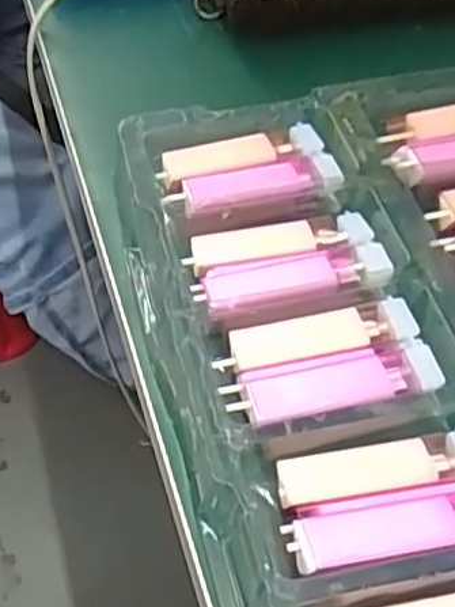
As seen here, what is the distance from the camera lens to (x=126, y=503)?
1146mm

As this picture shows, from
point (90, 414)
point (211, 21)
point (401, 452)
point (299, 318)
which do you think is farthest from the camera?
point (90, 414)

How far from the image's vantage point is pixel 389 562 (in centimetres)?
23.3

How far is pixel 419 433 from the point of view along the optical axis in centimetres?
26.6

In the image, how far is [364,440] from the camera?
0.26 metres

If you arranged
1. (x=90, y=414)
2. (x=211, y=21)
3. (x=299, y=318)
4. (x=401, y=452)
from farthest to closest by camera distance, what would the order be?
(x=90, y=414)
(x=211, y=21)
(x=299, y=318)
(x=401, y=452)

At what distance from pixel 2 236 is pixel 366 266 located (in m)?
0.62

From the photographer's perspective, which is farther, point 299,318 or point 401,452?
point 299,318

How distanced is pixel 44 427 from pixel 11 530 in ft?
0.53

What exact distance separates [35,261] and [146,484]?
44.0 centimetres

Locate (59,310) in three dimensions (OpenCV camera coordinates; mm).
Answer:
(-191, 8, 867)

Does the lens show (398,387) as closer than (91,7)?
Yes

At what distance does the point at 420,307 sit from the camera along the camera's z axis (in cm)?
29.7

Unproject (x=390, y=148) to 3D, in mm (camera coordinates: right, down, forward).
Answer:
(72, -69, 365)

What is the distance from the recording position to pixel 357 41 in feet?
1.49

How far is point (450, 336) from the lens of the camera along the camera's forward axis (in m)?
0.30

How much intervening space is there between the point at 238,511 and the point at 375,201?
0.488ft

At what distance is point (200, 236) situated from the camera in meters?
0.32

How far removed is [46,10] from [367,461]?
31.8 centimetres

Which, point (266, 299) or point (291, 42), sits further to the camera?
point (291, 42)

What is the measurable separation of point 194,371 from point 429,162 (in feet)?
0.49

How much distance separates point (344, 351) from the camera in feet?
0.93

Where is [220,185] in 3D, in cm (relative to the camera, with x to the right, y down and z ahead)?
(-0.4, -4.9, 32.9)
